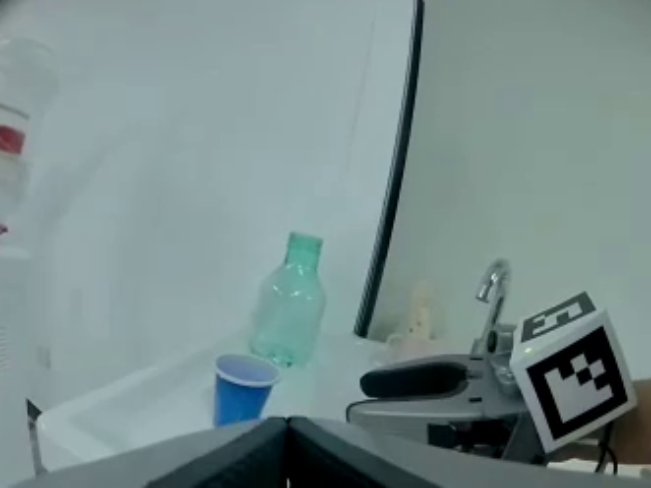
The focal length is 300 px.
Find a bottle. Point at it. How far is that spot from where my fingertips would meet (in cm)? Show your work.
Where the fingertips would meet: pixel (304, 409), depth ≈ 11.0 cm
Bottle: pixel (290, 305), depth ≈ 51.7 cm
Ahead = object depth - fingertip depth = 51.7 - 11.0 = 40.7 cm
Right of the fingertips ≈ 0.2 cm
Down from the fingertips ≈ 0.4 cm
Total distance = √(ahead² + right² + down²) = √(40.7² + 0.2² + 0.4²) = 40.7 cm
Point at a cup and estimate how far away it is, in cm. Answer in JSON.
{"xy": [246, 378], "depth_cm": 31.6}
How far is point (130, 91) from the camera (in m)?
0.832
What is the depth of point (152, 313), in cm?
79.8
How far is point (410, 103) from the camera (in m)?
0.703
